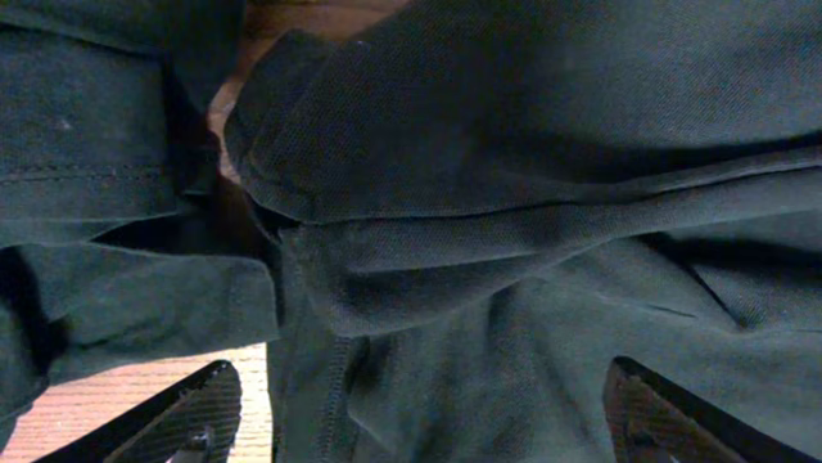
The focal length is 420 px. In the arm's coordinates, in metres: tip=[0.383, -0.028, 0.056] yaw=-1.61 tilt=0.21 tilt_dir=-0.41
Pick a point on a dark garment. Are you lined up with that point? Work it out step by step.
Dark garment: pixel (534, 162)
Where the gripper would land: (402, 313)
Offset right in the image ~ 0.040 m
Offset up in the image ~ 0.045 m
Image right, in the arm's axes = (cos(yaw), sin(yaw)) = (cos(-1.61), sin(-1.61)) = (-0.039, -0.999)
Image up, in the arm's axes = (-sin(yaw), cos(yaw)) = (0.999, -0.039)
Move = offset right * image right + offset up * image up = 0.040 * (-0.039, -0.999) + 0.045 * (0.999, -0.039) = (0.043, -0.042) m
New position = tip + move = (0.383, -0.028) + (0.043, -0.042) = (0.426, -0.070) m
Length of the move = sqrt(0.043**2 + (-0.042)**2) = 0.060 m
Lined up (within 0.02 m)? 0.060 >= 0.02, so no
